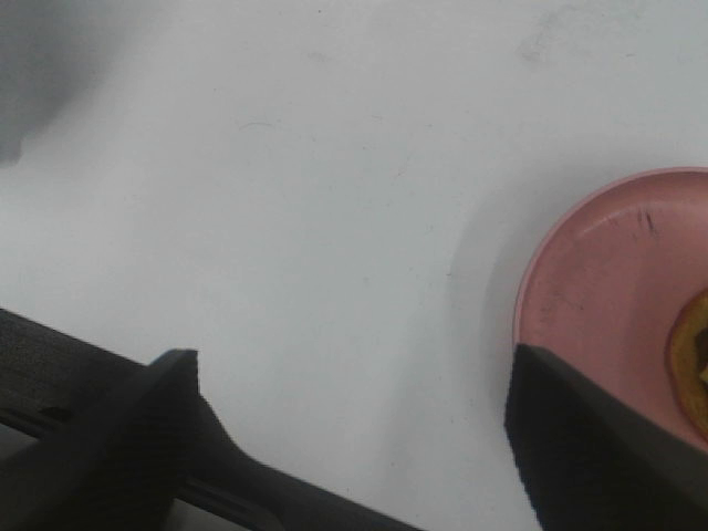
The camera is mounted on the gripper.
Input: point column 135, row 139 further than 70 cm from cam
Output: nope
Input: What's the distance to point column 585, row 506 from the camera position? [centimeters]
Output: ~8.8 cm
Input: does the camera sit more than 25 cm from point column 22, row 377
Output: yep
